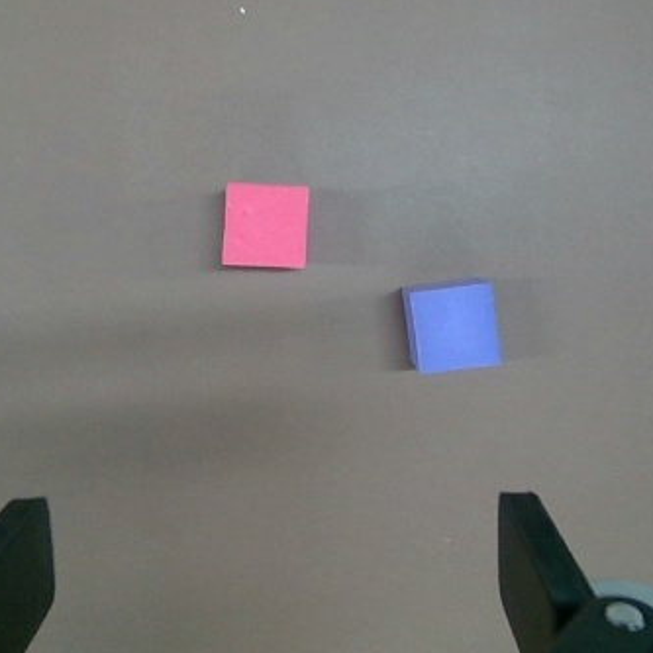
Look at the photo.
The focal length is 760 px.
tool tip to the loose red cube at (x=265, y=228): 387 millimeters.
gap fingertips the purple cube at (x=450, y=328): 394 millimeters.
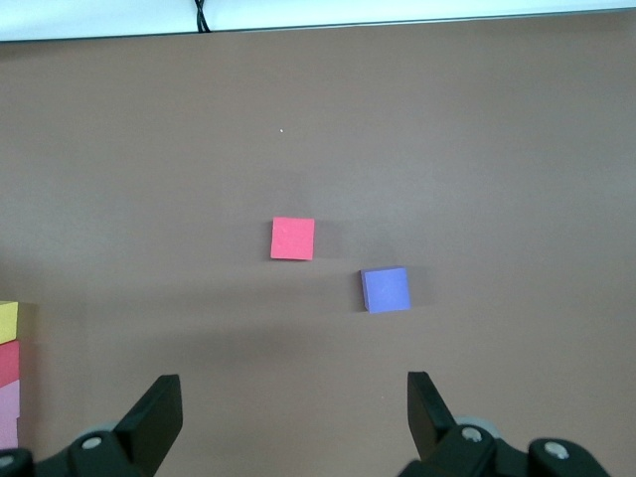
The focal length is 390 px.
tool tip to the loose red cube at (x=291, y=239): 392 millimeters.
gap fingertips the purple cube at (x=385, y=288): 400 millimeters.
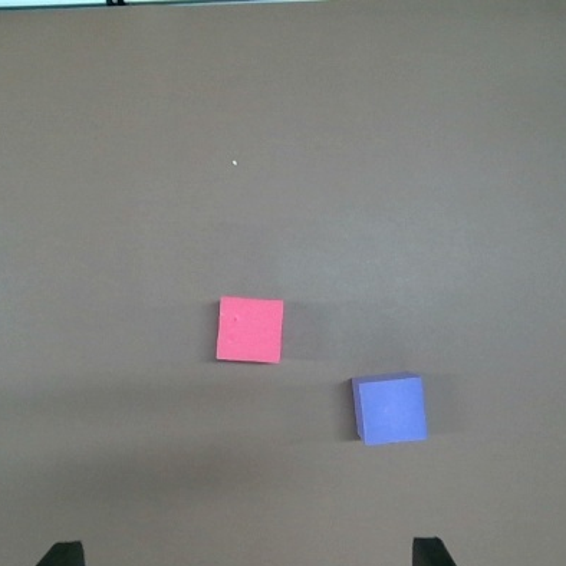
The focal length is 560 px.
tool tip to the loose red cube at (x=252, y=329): 365 millimeters.
